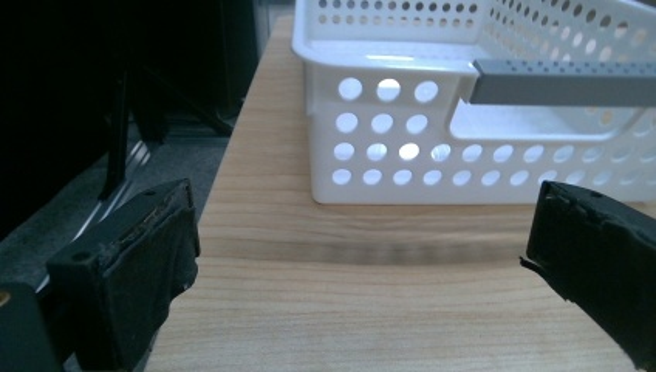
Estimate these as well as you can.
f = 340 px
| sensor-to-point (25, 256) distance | 88.1 cm |
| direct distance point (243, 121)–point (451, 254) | 16.5 cm |
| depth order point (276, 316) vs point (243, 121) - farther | point (243, 121) |
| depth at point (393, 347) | 12.5 cm |
